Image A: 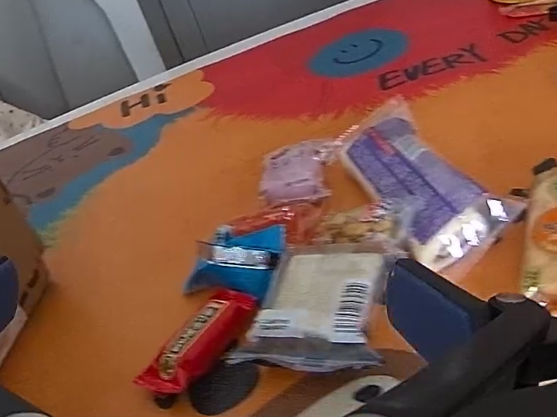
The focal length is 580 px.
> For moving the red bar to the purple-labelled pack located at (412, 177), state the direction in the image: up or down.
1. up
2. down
1.
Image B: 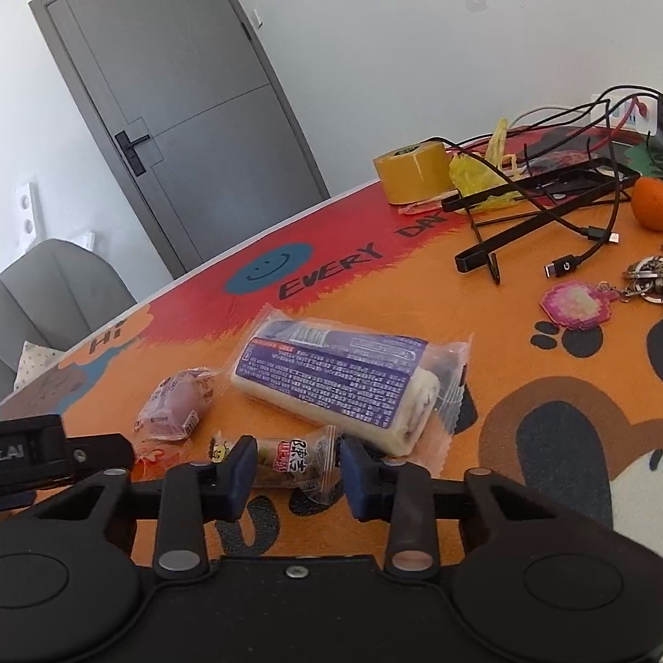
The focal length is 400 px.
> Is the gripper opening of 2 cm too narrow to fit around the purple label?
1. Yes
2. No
1.
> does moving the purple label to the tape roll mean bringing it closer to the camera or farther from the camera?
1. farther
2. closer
1.
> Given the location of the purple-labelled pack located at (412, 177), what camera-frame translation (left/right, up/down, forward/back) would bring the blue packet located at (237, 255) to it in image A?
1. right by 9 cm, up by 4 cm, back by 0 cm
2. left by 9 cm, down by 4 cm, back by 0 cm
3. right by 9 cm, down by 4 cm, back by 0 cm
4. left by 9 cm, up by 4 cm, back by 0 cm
1.
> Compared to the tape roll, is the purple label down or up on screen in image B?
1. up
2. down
2.
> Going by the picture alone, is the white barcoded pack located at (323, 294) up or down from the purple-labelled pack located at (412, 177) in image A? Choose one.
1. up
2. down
2.
